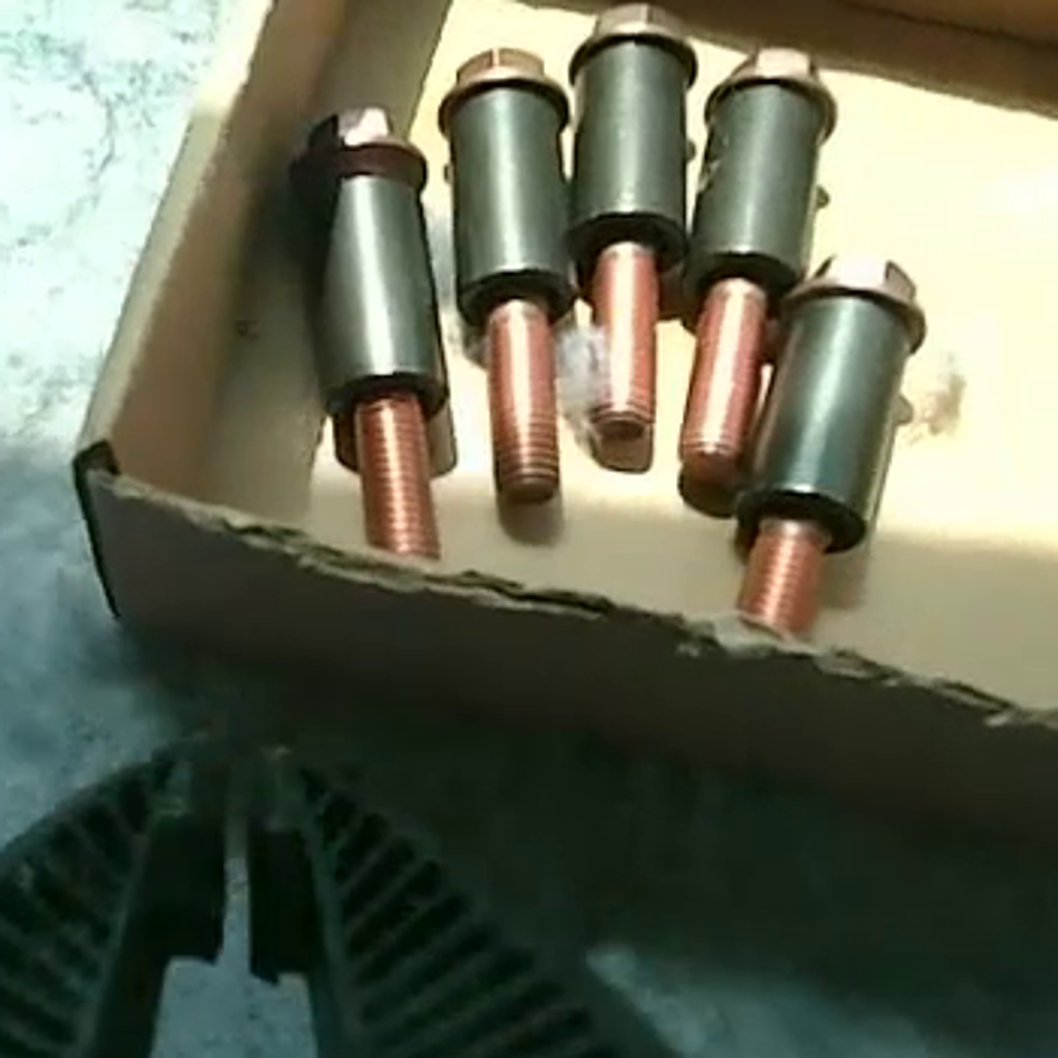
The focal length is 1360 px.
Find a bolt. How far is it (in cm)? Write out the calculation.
Position in the image: (823, 445)
Endpoints: (759, 426), (887, 461)
Span in pixels = √((887 − 759)² + (461 − 426)²) = 133 px
Actual span ≈ 1.8 cm
Distance from the camera = focal length × actual span ÷ span in pixels = 1360 × 1.8 ÷ 133 = 18.4 cm
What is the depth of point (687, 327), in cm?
21.2
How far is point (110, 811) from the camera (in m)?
0.114
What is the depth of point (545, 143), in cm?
20.7
